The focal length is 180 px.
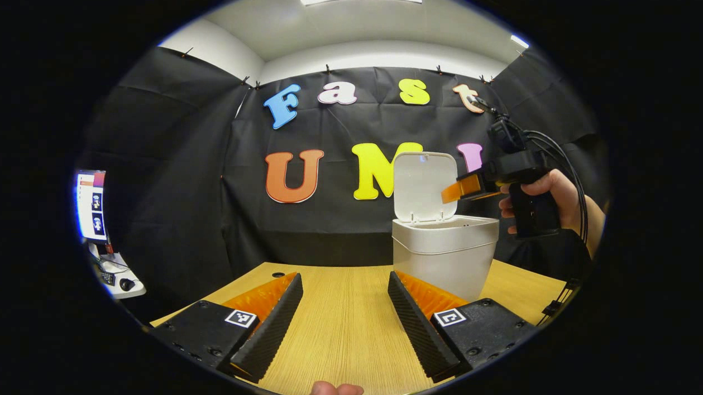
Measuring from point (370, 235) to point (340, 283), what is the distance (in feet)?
0.888

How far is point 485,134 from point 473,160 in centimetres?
25.7

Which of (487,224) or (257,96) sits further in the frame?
(257,96)

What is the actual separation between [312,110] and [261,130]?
12.26 inches

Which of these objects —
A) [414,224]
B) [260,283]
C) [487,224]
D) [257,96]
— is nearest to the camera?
[487,224]

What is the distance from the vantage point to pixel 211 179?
0.666 meters

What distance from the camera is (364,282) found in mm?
573

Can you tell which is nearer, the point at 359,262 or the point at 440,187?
the point at 440,187

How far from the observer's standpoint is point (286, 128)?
85.0cm

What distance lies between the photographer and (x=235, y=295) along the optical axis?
38.1cm

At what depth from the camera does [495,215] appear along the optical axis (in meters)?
0.716

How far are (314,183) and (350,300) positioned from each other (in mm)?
577

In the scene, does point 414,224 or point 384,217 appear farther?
point 384,217

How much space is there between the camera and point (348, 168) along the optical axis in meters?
0.805

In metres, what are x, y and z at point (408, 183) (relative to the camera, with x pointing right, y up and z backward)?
(0.142, 0.041, -0.429)

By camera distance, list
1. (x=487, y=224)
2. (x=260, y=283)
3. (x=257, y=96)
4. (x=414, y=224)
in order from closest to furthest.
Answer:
(x=487, y=224)
(x=414, y=224)
(x=260, y=283)
(x=257, y=96)

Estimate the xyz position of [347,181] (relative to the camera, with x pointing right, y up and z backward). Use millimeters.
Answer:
(-20, 84, -797)

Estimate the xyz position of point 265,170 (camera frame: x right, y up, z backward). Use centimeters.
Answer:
(-43.4, 15.8, -82.0)

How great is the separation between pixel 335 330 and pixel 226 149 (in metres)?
1.008

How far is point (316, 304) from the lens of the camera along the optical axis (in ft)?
1.358

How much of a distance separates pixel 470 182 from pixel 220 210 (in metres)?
0.963

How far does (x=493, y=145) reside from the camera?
28.88 inches

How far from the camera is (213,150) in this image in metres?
0.668
